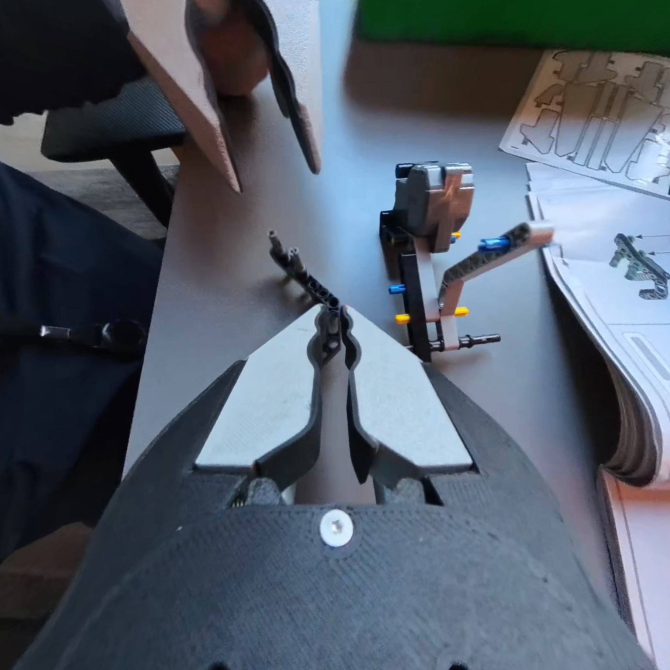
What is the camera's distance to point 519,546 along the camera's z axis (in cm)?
5.1

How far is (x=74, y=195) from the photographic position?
3.807ft

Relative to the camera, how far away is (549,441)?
0.146 meters

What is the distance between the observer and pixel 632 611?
0.409ft

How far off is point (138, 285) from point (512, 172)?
0.312 meters

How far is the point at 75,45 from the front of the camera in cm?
21.6

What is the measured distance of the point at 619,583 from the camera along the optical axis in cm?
13.0

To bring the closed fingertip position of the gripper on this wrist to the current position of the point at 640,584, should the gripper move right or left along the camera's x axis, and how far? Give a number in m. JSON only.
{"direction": "right", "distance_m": 0.139}

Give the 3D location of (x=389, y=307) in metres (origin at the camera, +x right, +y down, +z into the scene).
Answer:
(0.033, -0.016, 0.170)

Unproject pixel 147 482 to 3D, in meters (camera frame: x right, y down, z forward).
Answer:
(-0.040, 0.032, 0.060)

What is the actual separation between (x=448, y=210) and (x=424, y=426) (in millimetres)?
107

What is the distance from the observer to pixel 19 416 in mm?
178

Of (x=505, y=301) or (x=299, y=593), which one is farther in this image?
(x=505, y=301)

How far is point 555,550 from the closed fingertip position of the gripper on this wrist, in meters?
0.122

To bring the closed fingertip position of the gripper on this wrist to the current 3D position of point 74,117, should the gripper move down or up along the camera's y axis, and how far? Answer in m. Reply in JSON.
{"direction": "up", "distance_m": 0.237}

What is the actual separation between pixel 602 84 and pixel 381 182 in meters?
0.171

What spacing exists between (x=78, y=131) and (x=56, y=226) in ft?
0.631

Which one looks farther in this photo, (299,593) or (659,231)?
(659,231)

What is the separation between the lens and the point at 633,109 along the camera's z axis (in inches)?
7.46

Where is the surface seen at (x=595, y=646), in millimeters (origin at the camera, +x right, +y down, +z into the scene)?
(35, 42, 38)

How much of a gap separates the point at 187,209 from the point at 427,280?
0.558 ft

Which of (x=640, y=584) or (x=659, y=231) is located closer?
(x=640, y=584)

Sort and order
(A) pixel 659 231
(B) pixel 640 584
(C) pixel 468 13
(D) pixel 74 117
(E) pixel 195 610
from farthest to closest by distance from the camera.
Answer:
(D) pixel 74 117, (C) pixel 468 13, (A) pixel 659 231, (B) pixel 640 584, (E) pixel 195 610

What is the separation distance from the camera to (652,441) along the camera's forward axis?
0.115 metres

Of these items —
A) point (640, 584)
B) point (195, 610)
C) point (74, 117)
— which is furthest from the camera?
point (74, 117)

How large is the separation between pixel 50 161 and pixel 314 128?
173.9 centimetres

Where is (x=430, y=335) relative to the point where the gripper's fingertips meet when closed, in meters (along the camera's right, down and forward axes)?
(0.056, 0.014, 0.011)
